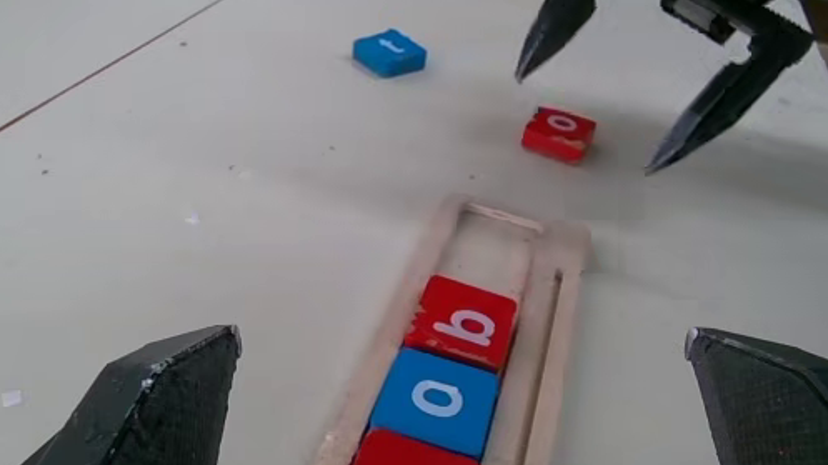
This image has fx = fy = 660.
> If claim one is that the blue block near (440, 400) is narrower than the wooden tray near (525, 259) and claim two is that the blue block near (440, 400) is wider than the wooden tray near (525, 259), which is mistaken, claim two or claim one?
claim two
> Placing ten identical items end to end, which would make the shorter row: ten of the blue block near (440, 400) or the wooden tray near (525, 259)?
the blue block
